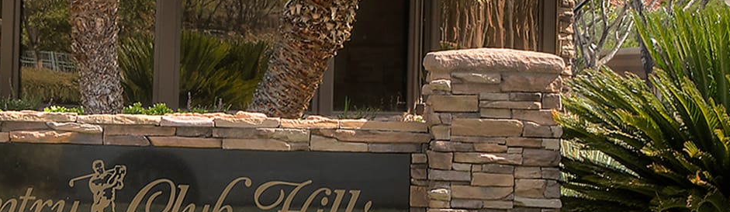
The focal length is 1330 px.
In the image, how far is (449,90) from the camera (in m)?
7.21

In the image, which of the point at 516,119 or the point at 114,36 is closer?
the point at 516,119

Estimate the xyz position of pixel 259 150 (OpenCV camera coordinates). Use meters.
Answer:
(-0.58, 0.24, 7.24)

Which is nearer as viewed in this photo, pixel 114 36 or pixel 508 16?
pixel 114 36

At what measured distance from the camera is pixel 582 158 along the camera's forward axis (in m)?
7.75

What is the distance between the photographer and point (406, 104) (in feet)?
44.8

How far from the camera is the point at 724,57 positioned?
24.2ft

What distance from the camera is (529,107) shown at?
7.23 meters

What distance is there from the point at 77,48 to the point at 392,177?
4300 millimetres

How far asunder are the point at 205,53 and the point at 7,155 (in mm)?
5801

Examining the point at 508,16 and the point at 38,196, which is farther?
the point at 508,16

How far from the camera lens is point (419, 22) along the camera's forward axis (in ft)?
44.7

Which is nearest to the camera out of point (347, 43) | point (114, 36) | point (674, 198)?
point (674, 198)

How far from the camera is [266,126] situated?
7272mm

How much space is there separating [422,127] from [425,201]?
16.0 inches

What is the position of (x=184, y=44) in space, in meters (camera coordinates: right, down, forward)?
(-1.76, -0.60, 12.81)

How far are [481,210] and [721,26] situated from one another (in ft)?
5.45

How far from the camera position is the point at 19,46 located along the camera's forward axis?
12.8 metres

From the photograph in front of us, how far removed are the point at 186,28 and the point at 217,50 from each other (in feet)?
1.23

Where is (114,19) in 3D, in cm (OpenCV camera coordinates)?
(-207, -71, 1082)

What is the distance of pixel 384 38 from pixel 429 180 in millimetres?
6488

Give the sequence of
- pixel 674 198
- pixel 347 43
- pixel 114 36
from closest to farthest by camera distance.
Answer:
pixel 674 198 → pixel 114 36 → pixel 347 43

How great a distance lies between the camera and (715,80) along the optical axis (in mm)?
7418
